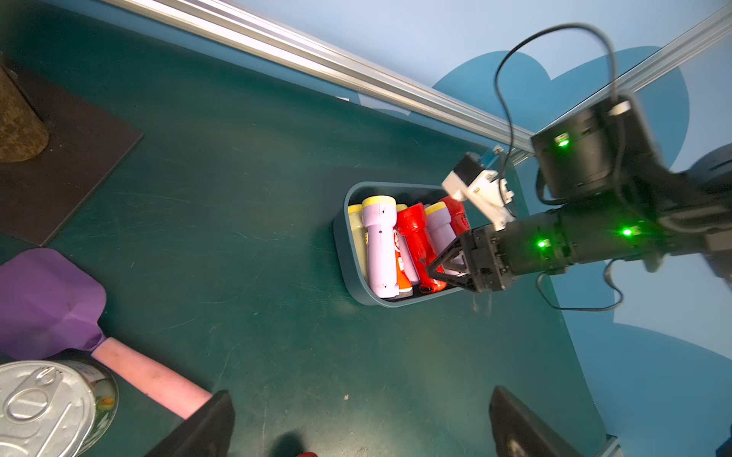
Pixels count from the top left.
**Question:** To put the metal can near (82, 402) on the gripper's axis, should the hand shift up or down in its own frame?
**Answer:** Down

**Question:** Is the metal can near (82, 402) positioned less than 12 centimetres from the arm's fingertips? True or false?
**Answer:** False

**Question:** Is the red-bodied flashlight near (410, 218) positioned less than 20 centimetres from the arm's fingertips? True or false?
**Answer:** False

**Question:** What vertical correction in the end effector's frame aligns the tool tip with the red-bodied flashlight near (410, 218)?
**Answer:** Down by 4.7 centimetres

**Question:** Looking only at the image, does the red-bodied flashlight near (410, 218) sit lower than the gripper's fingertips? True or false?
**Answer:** False

